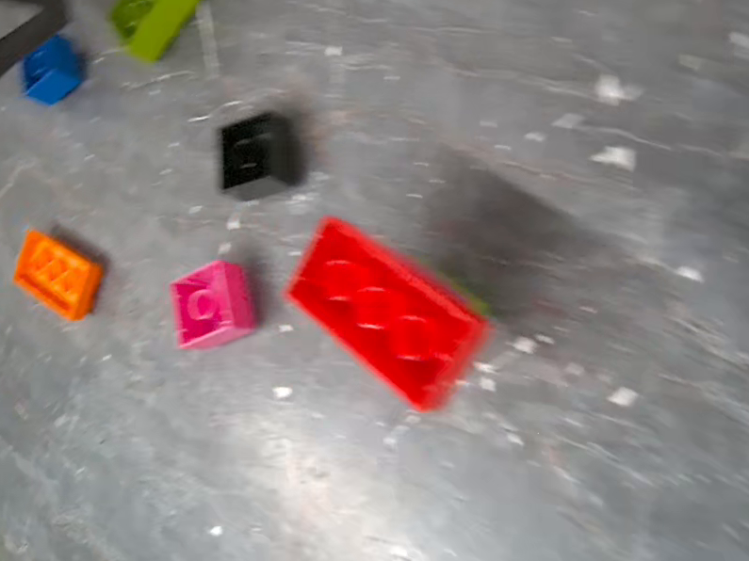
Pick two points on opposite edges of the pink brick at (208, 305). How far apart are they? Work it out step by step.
Physical size ≈ 3.7 cm
Endpoints: (175, 312), (248, 297)
Apparent size = sqrt((248 - 175)^2 + (312 - 297)^2) = 75 px
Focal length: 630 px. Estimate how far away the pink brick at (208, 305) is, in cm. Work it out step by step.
Distance from the camera = focal length * physical size / apparent size = 630 * 3.7 / 75 = 31.1 cm
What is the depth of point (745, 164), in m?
0.212
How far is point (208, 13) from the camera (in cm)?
35.7
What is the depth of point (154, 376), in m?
0.339
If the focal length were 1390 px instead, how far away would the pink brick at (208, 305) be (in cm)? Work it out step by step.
Distance from the camera = focal length * physical size / apparent size = 1390 * 3.7 / 75 = 68.6 cm
